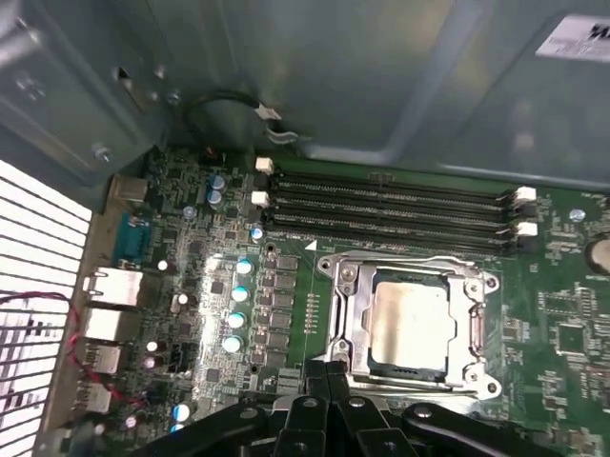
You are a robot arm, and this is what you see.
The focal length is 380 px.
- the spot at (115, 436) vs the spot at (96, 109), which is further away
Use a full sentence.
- For the spot at (115, 436) versus the spot at (96, 109), the deeper object is the spot at (115, 436).
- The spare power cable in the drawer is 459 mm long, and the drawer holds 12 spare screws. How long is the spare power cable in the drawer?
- The spare power cable is 459 mm long.
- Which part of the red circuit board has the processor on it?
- The circuit board is green, not red, and the processor is in its right half.
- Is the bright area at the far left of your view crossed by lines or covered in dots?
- Lines
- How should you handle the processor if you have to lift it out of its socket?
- Hold it by its edges and lift it straight up, without touching the contacts underneath.
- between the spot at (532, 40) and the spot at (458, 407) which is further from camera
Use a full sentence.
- From the camera's viewpoint, the farther of the spot at (532, 40) and the spot at (458, 407) is the spot at (458, 407).
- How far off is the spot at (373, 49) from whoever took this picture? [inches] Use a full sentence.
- Looking through the camera, the spot at (373, 49) is about 5.6 inches away.
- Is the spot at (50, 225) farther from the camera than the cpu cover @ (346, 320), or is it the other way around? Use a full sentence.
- Of the spot at (50, 225) and the cpu cover @ (346, 320), the one sitting further away is the cpu cover @ (346, 320).
